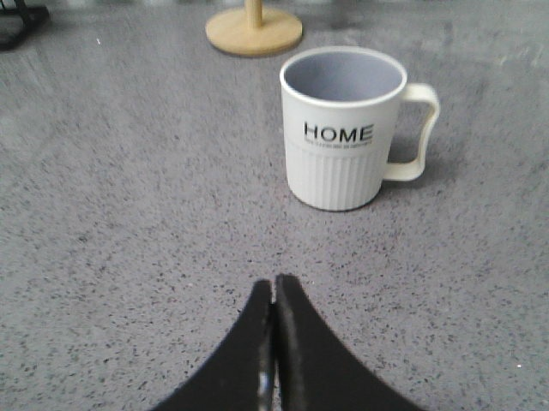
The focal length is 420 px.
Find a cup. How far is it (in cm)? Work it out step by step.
Pixel: (344, 92)
Edges: (356, 47), (367, 202)
Size in pixels = √((367 − 356)² + (202 − 47)²) = 155 px
Actual size ≈ 11.1 cm
Distance from the camera = focal length × actual size ÷ size in pixels = 420 × 11.1 ÷ 155 = 30.1 cm
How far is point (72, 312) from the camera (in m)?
0.256
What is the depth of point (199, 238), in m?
0.295
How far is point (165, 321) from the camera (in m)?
0.249
